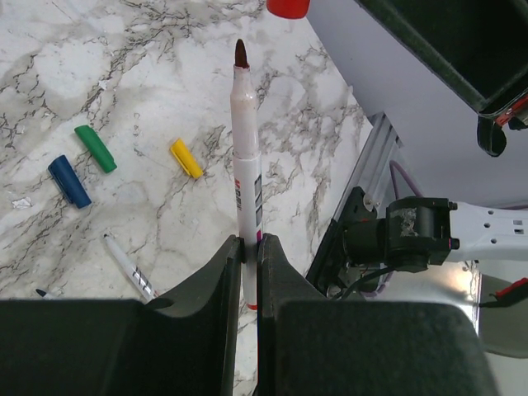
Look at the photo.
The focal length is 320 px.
Q: If this photo were rotated a quarter turn anticlockwise, which part would the blue cap at pixel (61, 171) end up in, top or bottom?
A) bottom
B) top
A: A
Q: If you push the blue cap at pixel (61, 171) toward the centre of the photo, on which side of it are you, left or right?
A) left
B) right
A: A
